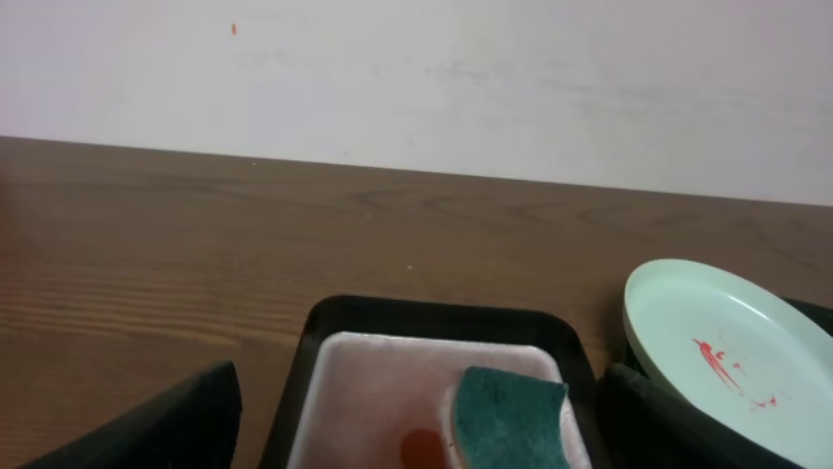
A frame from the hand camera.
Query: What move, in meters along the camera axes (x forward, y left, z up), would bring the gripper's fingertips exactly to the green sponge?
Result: 0.156, -0.054, -0.066
